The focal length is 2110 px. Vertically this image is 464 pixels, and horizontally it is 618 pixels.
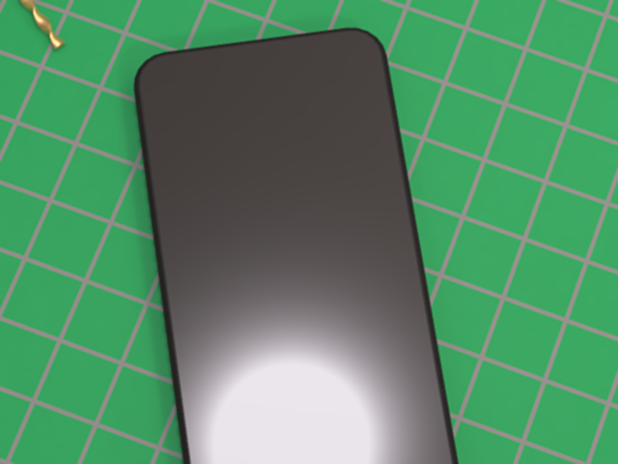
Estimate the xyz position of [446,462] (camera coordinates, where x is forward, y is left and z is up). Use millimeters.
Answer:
(559, -36, -61)

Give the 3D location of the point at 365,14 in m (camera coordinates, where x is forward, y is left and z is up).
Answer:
(0.610, -0.016, 0.063)

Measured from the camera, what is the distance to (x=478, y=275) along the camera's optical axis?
0.585 meters

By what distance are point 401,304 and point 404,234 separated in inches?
0.80

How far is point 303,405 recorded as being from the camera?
0.564 meters

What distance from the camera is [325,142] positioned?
0.588 metres

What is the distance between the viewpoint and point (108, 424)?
22.44 inches

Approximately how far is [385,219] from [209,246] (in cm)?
4.9

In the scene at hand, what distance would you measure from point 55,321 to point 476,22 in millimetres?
148

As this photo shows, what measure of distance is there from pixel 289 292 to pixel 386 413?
43mm

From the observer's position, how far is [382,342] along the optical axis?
570 mm

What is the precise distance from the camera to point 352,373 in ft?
1.860

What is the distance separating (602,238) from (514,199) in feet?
0.088

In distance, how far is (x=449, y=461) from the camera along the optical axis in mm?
559

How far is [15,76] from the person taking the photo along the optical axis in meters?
0.603

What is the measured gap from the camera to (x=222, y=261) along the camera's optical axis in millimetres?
577

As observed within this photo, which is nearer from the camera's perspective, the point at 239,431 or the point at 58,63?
the point at 239,431

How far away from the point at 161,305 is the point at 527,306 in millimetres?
101

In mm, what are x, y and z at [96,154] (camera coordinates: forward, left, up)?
(595, 60, 22)

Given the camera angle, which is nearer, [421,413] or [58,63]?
[421,413]
